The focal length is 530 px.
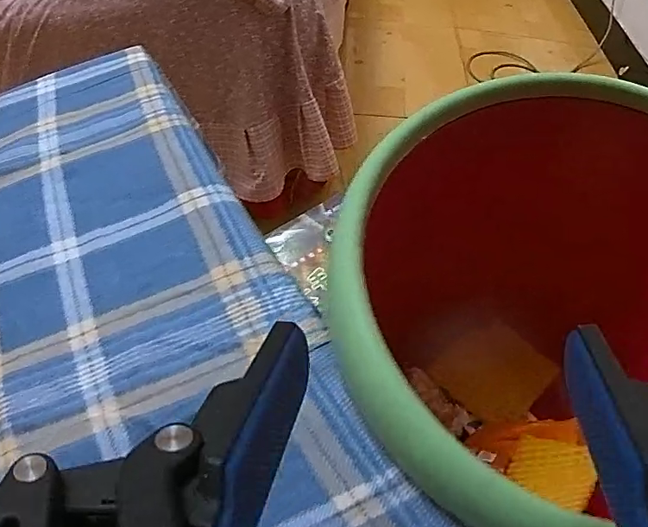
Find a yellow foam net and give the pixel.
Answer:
(552,469)

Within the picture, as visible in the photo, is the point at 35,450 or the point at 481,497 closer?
the point at 481,497

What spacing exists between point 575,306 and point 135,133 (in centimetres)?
32.8

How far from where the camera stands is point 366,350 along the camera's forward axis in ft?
0.561

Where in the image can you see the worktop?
(45, 229)

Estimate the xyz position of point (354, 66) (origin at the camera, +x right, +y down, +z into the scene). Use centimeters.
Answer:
(6.8, -51.9, 134.0)

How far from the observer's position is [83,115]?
0.958ft

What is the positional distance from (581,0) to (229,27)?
1522 mm

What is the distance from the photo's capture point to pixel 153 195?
0.250 metres

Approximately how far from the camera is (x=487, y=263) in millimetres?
353

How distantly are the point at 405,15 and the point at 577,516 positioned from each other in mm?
1645

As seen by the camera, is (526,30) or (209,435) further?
(526,30)

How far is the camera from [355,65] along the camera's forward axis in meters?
1.339

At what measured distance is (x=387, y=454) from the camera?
171 millimetres

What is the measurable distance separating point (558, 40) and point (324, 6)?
1093 mm

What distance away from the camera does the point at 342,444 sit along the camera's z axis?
0.575 feet

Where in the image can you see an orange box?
(492, 367)

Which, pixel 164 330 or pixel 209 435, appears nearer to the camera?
pixel 209 435

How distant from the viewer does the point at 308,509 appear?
16.2 cm

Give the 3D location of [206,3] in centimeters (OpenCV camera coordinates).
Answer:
(-17.2, -33.5, 64.0)
